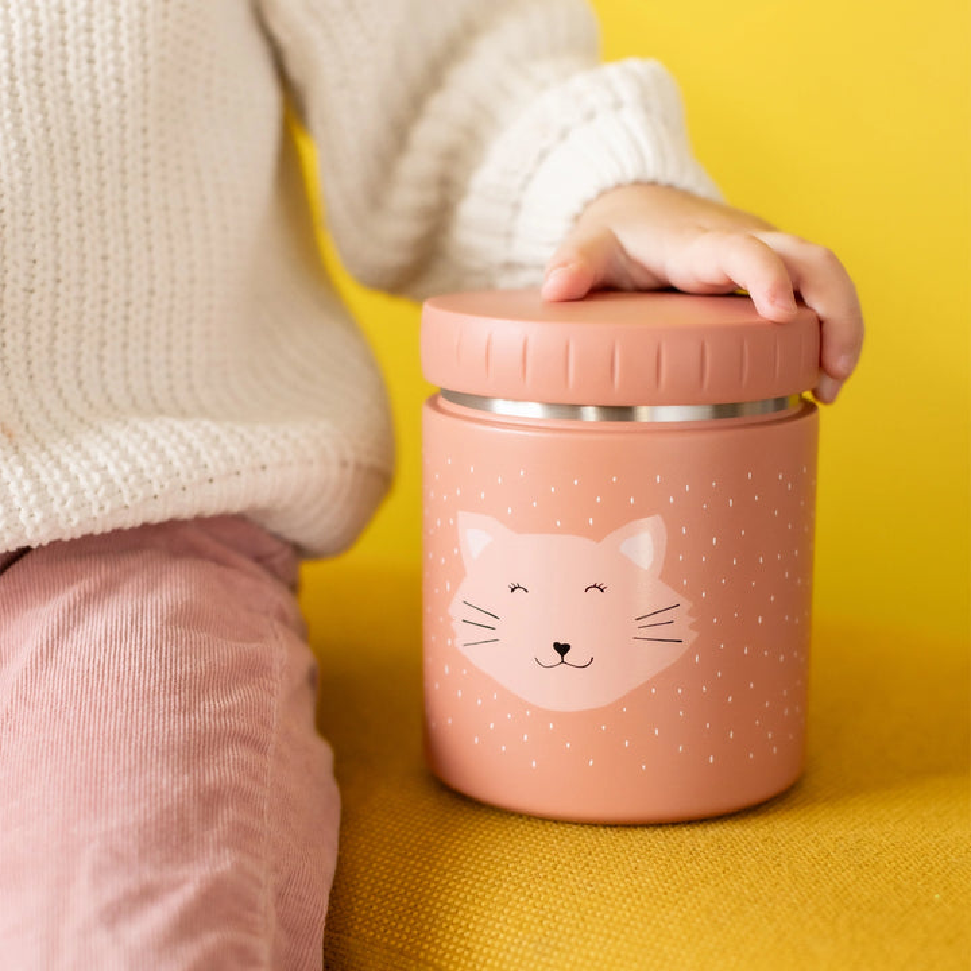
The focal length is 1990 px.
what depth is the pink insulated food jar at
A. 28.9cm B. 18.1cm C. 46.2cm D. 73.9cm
C.

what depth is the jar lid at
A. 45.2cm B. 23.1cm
A.

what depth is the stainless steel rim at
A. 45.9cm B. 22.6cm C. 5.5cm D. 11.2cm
A.

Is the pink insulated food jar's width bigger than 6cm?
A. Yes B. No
A.

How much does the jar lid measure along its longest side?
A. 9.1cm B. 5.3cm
A.

